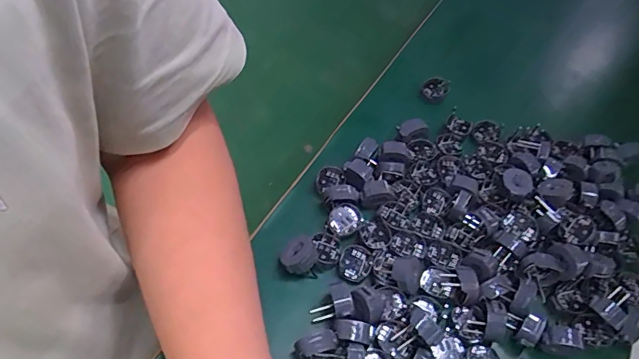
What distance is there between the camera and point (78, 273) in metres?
0.265

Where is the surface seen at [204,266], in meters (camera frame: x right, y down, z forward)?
(-0.074, 0.056, 0.306)

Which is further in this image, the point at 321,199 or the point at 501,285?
the point at 321,199

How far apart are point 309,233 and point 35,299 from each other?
0.197m

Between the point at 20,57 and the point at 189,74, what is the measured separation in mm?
118

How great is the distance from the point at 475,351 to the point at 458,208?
117 mm

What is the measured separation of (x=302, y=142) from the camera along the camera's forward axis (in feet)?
4.589

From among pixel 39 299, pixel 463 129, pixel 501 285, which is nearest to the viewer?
pixel 39 299

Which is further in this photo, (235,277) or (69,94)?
(235,277)

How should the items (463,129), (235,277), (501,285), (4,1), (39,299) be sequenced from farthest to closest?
1. (463,129)
2. (501,285)
3. (235,277)
4. (39,299)
5. (4,1)

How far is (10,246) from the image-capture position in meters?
0.208

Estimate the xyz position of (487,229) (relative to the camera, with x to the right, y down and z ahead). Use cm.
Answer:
(13.8, 4.1, 38.9)

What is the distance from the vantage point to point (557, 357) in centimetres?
34.9

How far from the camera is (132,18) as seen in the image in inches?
9.66

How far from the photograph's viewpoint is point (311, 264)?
1.182 feet

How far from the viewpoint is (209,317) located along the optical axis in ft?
0.940

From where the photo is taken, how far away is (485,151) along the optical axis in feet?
1.475

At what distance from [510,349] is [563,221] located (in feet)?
0.384

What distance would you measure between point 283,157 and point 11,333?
118.3 centimetres

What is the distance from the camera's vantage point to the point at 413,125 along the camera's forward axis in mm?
443

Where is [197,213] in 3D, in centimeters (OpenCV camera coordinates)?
(-8.3, 2.3, 32.4)

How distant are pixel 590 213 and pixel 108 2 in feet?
1.300

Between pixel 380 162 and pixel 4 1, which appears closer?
pixel 4 1
